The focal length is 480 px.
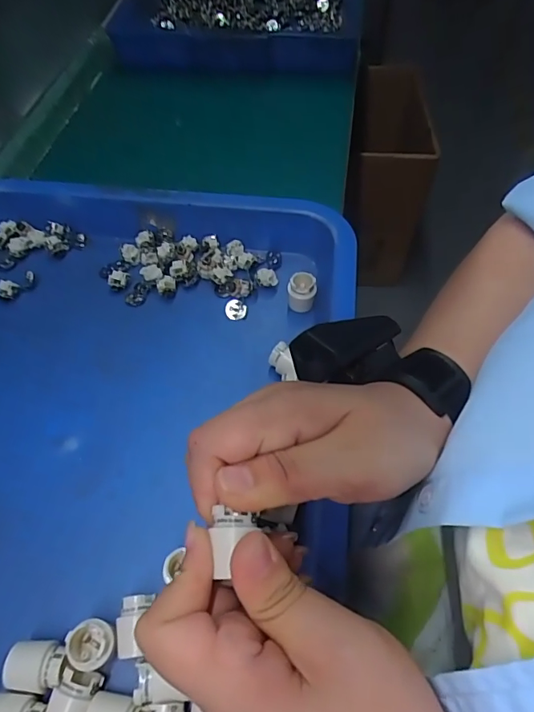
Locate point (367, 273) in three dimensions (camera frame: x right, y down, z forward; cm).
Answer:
(29.4, -24.0, 139.3)

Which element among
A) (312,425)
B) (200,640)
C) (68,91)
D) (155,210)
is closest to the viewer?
(200,640)

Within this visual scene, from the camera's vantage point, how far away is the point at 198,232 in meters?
0.400

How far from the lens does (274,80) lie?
1.815ft

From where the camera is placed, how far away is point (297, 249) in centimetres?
39.6

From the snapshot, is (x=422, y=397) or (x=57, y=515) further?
(x=57, y=515)

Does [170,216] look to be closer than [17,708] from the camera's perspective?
No

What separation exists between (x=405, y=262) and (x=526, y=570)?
132.2 cm

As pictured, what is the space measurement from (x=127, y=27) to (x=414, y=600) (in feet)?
2.087

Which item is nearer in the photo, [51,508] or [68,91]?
[51,508]

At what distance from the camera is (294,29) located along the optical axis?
62.0 cm

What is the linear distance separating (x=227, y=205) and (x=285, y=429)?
25.1cm

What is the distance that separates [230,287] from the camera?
0.369m

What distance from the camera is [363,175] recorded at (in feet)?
3.508

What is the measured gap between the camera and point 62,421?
31.2cm

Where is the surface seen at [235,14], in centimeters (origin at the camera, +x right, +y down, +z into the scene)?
(-4.2, -44.9, 62.5)

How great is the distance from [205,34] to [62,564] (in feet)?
1.812

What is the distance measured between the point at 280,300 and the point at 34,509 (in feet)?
0.733

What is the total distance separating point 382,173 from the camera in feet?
3.534

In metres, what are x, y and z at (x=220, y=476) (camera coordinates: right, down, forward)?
(-0.018, 0.046, 0.182)

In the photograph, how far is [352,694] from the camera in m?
0.148

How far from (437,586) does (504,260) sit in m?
0.199

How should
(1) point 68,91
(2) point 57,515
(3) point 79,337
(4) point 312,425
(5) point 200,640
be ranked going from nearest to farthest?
1. (5) point 200,640
2. (4) point 312,425
3. (2) point 57,515
4. (3) point 79,337
5. (1) point 68,91
